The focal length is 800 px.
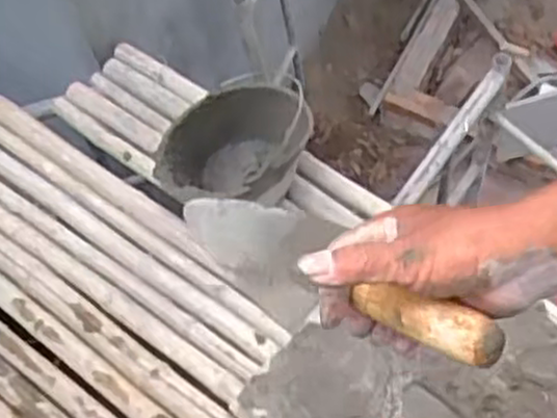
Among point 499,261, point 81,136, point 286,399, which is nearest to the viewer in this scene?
point 499,261

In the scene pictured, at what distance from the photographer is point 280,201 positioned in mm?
1693

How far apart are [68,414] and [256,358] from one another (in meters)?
0.35

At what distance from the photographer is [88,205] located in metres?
1.73

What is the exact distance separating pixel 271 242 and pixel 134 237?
107.6 cm

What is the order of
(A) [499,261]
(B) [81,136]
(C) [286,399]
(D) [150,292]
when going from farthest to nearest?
(B) [81,136] > (D) [150,292] > (C) [286,399] > (A) [499,261]

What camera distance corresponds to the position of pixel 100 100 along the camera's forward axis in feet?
6.21

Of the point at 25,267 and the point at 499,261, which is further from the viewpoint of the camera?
the point at 25,267

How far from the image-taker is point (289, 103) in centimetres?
164.4

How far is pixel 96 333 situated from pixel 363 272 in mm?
1197

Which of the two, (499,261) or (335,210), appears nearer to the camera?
(499,261)

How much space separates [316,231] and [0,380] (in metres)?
1.09

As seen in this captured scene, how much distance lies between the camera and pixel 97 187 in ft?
5.72

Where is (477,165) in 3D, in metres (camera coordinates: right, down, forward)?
(0.582, -0.125, 2.303)

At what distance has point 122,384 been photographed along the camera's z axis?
59.47 inches

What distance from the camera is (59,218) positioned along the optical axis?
5.654 ft

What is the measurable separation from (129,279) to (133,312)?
7.4 centimetres

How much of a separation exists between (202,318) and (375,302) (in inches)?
43.78

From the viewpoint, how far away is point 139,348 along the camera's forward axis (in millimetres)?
1547

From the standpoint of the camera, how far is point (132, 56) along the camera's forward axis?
1.92m

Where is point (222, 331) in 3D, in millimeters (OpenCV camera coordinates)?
(-104, 231, 1561)

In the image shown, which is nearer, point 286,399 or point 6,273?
point 286,399

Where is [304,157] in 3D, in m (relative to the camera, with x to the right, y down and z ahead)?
(0.056, -0.108, 1.669)
